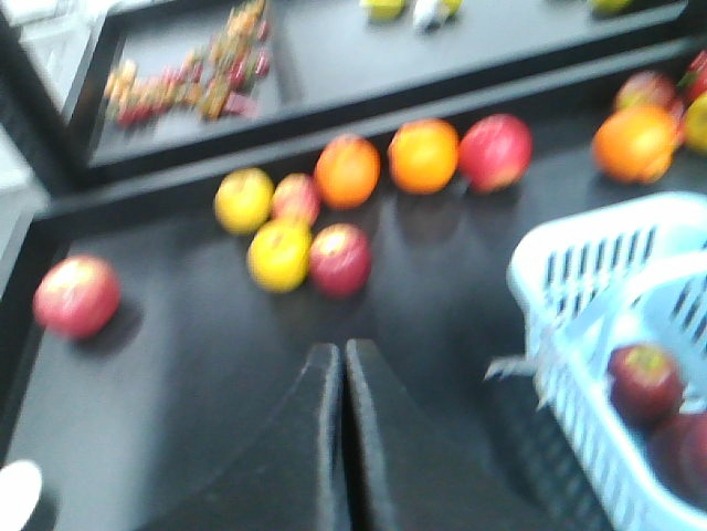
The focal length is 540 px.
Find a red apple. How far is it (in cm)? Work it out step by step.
Pixel: (497, 146)
Endpoints: (480, 120), (511, 183)
Apparent size = sqrt((511 - 480)^2 + (183 - 120)^2) = 70 px
Real size ≈ 9.5 cm
Distance from the camera = focal length * real size / apparent size = 540 * 9.5 / 70 = 73.3 cm
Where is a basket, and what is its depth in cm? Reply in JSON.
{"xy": [588, 262], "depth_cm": 53.1}
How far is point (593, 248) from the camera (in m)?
0.52
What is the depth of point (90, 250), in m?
0.84
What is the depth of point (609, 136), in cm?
71.2
